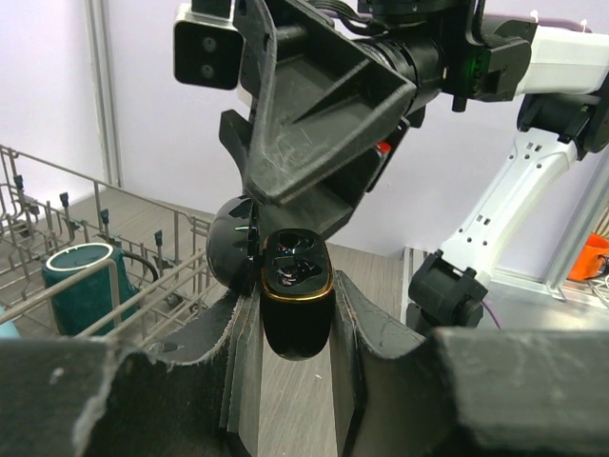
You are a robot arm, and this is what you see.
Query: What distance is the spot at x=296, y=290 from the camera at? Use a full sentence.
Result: The picture puts the spot at x=296, y=290 at a depth of 116 mm.
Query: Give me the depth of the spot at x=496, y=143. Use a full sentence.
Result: The distance between the lens and the spot at x=496, y=143 is 681 mm.
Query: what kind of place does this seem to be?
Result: it looks like an indoor robot workspace with plain pale walls and a grey floor.
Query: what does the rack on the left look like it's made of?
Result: it looks like it's made of metal wire, possibly with a coating.
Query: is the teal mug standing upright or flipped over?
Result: it's flipped upside down, with its base facing up.
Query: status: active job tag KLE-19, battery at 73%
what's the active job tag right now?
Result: the active job tag is KLE-19.
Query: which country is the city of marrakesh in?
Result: marrakesh is in morocco.
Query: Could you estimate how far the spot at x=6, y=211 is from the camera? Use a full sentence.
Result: The depth at the spot at x=6, y=211 is 632 mm.
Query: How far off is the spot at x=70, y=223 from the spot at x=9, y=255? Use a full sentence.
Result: The estimated distance from the spot at x=70, y=223 to the spot at x=9, y=255 is 96 mm.
